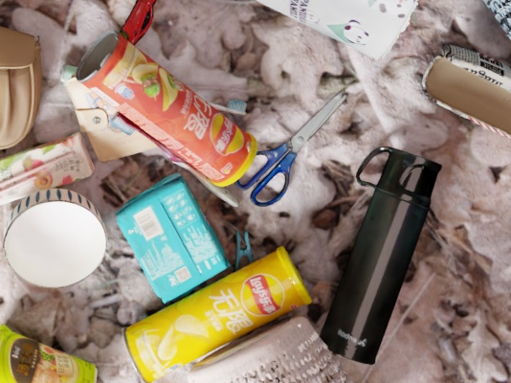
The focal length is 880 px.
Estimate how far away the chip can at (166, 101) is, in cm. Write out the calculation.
Opposite edges: (88, 50), (246, 172)
Real size across the view ≈ 22.2 cm
Apparent size = √((246 - 88)² + (172 - 50)²) = 200 px
Depth = focal length · real size / apparent size = 880 · 22.2 / 200 = 97.7 cm
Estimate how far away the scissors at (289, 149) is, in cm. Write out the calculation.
Opposite edges: (342, 89), (257, 205)
Real size across the view ≈ 17.1 cm
Apparent size = √((342 - 257)² + (205 - 89)²) = 144 px
Depth = focal length · real size / apparent size = 880 · 17.1 / 144 = 104.5 cm
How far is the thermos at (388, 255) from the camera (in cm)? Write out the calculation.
Opposite edges: (403, 150), (348, 359)
Real size across the view ≈ 25.1 cm
Apparent size = √((403 - 348)² + (359 - 150)²) = 216 px
Depth = focal length · real size / apparent size = 880 · 25.1 / 216 = 102.3 cm
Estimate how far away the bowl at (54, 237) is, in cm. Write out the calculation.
Opposite edges: (3, 237), (106, 237)
Real size across the view ≈ 11.9 cm
Apparent size = 106 - 3 = 103 px
Depth = focal length · real size / apparent size = 880 · 11.9 / 103 = 101.7 cm
